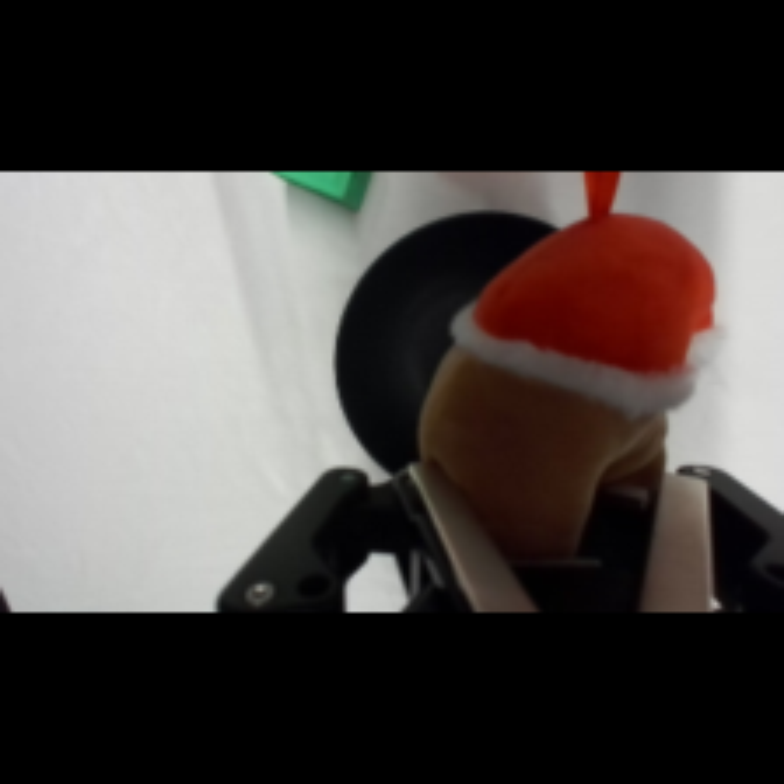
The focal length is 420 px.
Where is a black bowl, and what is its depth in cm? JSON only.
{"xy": [393, 337], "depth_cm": 30.1}
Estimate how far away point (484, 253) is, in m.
0.269
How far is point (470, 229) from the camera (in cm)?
24.4
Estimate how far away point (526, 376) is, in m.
0.105
